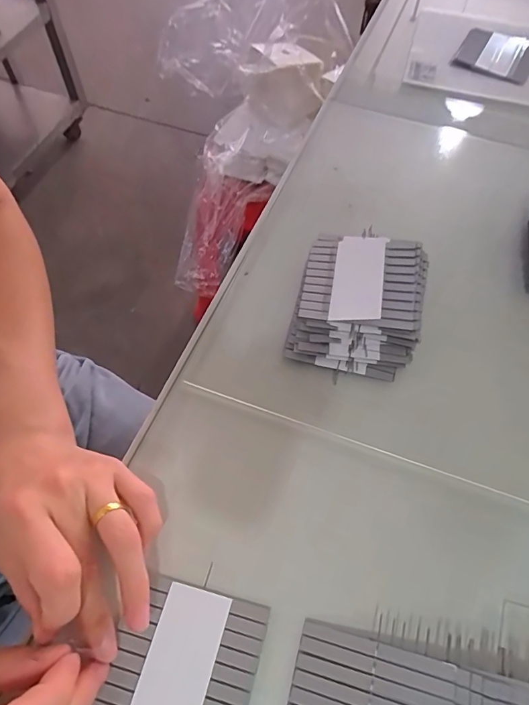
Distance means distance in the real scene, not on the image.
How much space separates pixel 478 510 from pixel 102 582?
0.223m

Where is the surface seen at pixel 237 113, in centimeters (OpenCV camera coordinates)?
(-5.0, -43.1, 84.0)

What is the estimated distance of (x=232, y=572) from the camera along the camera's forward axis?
0.823ft

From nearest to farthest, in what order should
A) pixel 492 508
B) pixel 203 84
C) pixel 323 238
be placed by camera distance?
pixel 492 508 → pixel 323 238 → pixel 203 84

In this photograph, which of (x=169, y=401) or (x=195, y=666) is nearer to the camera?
(x=195, y=666)

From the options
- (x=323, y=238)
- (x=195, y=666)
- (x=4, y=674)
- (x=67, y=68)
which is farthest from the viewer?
(x=67, y=68)

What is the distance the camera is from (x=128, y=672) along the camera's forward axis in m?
0.223

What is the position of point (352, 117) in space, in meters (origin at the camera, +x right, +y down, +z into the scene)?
(0.087, -0.232, 0.458)

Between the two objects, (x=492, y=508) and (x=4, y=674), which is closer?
(x=4, y=674)

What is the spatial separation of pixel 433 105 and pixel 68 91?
1.497 metres

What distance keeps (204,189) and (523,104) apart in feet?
1.533

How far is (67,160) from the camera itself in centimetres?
170.2

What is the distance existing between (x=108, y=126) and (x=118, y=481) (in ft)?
6.298

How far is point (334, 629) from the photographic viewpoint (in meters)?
0.233

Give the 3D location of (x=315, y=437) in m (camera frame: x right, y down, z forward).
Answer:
(0.034, 0.057, 0.291)

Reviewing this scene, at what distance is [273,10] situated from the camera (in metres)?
0.723

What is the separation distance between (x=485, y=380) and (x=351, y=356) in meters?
0.114

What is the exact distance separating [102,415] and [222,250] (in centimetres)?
44.3

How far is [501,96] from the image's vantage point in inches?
18.83

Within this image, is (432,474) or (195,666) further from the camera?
(432,474)

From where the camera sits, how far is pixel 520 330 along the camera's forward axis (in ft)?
1.134

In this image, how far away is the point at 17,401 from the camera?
0.951 feet

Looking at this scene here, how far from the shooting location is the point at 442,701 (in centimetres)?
20.6
